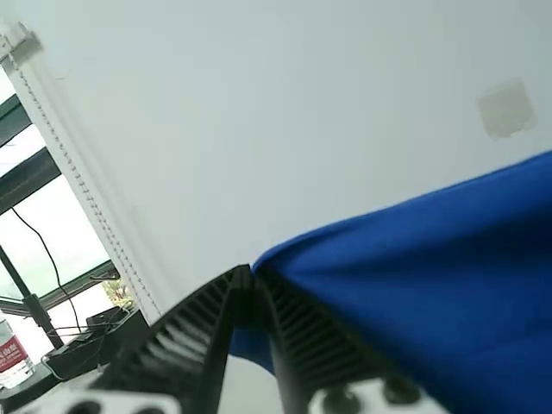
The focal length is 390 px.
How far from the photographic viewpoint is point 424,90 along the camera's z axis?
535 millimetres

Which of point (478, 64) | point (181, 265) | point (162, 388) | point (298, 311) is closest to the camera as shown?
point (162, 388)

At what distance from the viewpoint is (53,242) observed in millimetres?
2091

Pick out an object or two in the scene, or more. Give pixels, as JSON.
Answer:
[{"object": "blue shirt", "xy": [431, 276]}]

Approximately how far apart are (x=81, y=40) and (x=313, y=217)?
42.4 cm

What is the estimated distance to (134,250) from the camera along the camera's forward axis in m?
0.604

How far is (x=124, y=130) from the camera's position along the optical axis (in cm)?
57.7

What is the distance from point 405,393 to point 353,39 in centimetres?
53.6

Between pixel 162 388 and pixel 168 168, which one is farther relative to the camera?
pixel 168 168

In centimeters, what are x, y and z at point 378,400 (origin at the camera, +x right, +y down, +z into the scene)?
(1.9, 3.6, 7.3)

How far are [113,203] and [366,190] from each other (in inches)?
14.99

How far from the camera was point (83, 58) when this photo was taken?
0.569m

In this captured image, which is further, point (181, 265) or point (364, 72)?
point (181, 265)

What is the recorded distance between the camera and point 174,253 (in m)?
0.600

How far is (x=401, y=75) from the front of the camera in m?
0.535

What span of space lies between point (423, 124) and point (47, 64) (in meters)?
0.551

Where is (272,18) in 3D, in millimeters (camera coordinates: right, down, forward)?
(-3, -263, 542)

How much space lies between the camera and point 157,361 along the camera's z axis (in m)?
0.087
